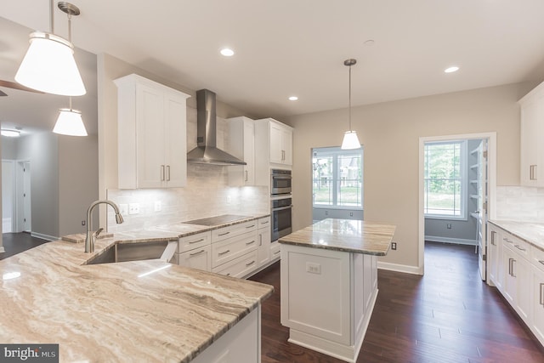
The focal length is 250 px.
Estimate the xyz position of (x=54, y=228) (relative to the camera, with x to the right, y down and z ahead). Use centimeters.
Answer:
(-535, 115, 615)

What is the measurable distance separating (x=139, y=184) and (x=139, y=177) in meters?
0.07

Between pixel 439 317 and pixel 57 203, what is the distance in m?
7.83

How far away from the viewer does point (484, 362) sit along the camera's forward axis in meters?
1.95

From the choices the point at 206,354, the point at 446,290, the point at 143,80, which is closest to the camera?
the point at 206,354

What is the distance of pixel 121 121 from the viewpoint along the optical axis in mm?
2531

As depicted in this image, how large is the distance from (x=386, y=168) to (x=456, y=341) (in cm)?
245

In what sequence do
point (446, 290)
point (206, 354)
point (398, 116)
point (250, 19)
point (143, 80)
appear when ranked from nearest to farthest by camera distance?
point (206, 354), point (250, 19), point (143, 80), point (446, 290), point (398, 116)

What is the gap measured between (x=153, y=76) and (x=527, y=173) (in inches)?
183

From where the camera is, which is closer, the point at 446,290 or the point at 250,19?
the point at 250,19

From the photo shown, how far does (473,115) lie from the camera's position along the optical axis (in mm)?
3480

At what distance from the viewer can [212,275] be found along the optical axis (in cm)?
130

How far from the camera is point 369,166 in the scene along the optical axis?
416cm

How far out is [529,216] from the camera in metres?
3.17

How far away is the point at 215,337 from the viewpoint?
2.59 feet

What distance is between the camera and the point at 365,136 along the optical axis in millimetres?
4184

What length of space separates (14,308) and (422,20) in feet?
9.73

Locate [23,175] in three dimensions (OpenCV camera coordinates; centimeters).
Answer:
(-715, -17, 718)

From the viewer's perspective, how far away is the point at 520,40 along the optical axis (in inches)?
89.2

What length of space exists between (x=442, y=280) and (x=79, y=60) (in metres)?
5.29

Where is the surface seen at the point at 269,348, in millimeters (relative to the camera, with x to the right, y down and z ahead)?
(-26, 1436, 2150)

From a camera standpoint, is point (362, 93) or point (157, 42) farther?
point (362, 93)

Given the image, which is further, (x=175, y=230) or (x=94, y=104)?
(x=94, y=104)
